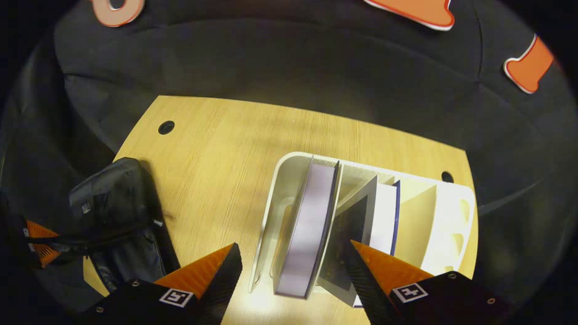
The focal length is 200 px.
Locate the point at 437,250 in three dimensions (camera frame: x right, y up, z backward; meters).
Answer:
(0.228, -0.150, -0.210)

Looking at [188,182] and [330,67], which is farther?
[188,182]

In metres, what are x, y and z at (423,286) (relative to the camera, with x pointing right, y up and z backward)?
(0.066, -0.068, -0.061)

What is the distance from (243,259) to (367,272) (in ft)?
1.020

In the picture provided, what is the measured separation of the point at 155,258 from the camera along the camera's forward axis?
285mm

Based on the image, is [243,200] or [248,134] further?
[248,134]

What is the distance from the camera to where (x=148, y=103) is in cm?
59.3

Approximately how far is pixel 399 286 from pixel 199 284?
10.7cm

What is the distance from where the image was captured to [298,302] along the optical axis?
29.3 centimetres

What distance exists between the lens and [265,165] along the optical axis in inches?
17.65

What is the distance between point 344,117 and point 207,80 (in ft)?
1.289

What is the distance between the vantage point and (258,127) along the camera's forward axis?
504 mm

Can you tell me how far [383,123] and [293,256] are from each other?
461 mm

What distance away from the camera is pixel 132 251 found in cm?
27.5

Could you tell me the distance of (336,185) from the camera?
18.6cm

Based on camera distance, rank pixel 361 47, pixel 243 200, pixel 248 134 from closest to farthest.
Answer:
pixel 361 47, pixel 243 200, pixel 248 134

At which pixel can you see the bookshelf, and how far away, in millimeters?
(450, 218), 226 millimeters

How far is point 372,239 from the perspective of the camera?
162 mm
